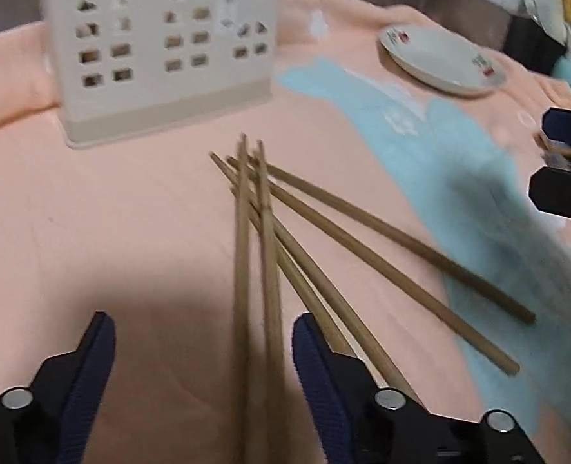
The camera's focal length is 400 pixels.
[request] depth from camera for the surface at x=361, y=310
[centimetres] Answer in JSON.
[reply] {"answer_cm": 21.0}
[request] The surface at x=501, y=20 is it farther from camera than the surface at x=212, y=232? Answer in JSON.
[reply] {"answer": true}
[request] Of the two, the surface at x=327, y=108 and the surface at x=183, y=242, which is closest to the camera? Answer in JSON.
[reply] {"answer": "surface at x=183, y=242"}
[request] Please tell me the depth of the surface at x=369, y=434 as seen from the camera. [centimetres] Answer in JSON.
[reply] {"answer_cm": 7.4}
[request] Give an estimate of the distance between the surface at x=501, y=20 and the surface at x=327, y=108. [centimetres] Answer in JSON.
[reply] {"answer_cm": 41.1}
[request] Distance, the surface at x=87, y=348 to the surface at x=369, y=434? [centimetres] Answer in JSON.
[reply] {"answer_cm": 6.9}
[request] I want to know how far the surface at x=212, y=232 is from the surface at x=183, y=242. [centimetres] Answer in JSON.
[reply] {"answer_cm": 1.8}
